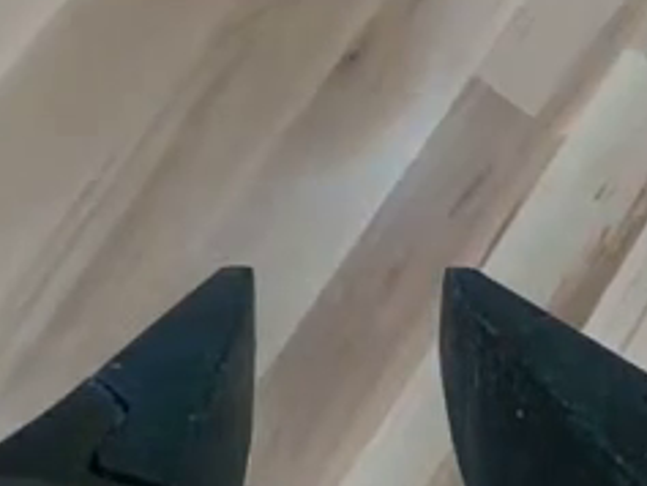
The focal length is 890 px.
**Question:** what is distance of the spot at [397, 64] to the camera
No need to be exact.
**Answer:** 13 inches

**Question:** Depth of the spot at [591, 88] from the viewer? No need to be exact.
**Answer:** 14 inches

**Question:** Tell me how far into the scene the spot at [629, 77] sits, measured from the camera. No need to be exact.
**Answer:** 14 inches

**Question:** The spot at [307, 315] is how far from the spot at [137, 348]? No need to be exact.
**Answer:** 9 inches

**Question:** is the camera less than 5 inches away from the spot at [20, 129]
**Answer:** no

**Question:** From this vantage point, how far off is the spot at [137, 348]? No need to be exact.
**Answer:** 3 inches

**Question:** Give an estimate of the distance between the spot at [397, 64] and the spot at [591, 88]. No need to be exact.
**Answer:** 3 inches

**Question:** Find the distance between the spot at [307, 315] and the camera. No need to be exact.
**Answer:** 12 inches

